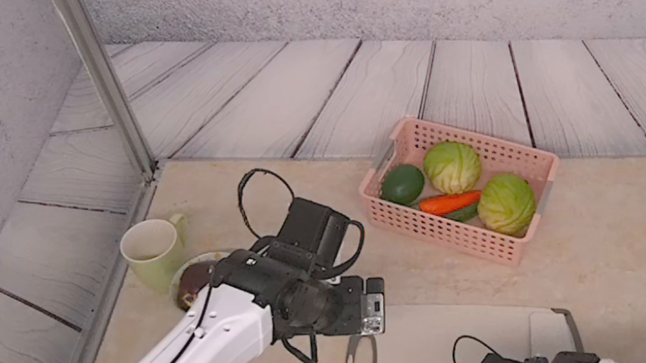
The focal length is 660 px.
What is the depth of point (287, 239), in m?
0.66
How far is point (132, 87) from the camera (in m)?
1.14
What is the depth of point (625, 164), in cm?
124.0
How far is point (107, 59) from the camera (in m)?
1.09
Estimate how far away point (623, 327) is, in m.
1.01
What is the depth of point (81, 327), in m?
1.06
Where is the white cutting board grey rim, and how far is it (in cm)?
(437, 349), 75.0 cm
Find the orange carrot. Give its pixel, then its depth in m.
(438, 206), 1.129 m
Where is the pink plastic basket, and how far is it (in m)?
(412, 139), 1.221 m
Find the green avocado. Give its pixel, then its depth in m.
(402, 183), 1.144 m
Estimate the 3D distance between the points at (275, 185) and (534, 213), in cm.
50.0
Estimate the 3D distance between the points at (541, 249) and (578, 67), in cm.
31.4
